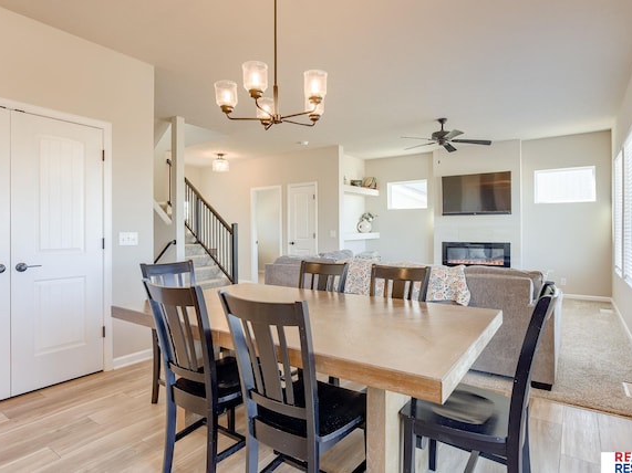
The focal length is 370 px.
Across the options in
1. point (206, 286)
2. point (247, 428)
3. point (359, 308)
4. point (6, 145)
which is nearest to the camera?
point (247, 428)

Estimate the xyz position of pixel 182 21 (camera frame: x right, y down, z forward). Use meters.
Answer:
(-1.01, -1.64, 2.83)

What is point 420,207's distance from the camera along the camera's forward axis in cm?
763

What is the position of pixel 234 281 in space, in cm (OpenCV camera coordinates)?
(-117, 64, 530)

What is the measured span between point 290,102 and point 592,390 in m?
4.14

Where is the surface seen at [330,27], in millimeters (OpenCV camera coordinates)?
(115, -1633, 2863)

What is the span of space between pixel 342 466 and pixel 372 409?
774 mm

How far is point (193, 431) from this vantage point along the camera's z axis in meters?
2.07

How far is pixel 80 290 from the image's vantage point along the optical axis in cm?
312

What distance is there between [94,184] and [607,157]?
23.7 feet

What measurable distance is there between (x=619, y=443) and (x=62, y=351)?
391 centimetres

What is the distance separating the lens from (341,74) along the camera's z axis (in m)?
3.73

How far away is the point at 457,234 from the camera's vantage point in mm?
7016

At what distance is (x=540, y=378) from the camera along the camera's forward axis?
282 cm

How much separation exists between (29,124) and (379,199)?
636 cm

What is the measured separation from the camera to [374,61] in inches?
135

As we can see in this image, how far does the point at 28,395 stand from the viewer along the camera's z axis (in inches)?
111

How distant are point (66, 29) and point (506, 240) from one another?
6.69m

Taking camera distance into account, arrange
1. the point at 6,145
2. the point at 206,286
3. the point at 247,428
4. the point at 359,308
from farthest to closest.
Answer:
the point at 206,286 > the point at 6,145 > the point at 359,308 > the point at 247,428

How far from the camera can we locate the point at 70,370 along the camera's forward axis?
10.1 ft

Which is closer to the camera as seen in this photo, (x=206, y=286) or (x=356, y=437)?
(x=356, y=437)

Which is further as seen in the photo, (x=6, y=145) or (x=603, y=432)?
(x=6, y=145)

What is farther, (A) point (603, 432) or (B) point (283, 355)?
(A) point (603, 432)
